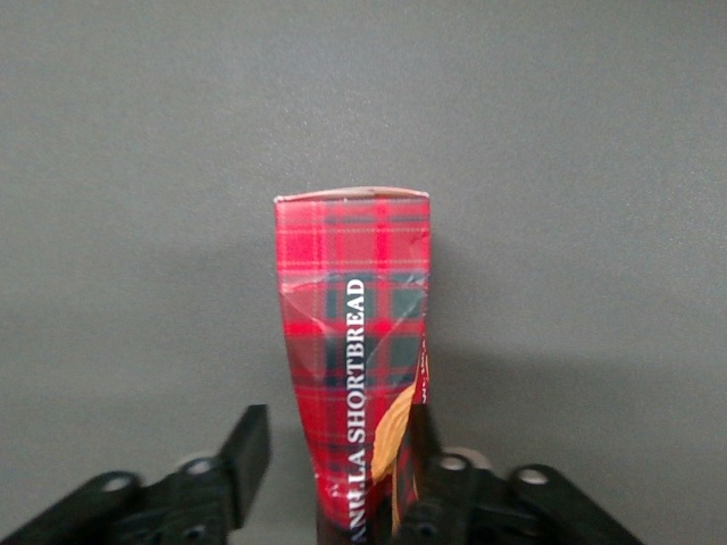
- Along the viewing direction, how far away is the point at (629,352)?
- 216 mm
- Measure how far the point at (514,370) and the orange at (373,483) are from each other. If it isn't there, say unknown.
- unknown
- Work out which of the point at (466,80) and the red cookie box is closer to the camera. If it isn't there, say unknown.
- The red cookie box
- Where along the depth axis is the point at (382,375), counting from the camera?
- 112 mm
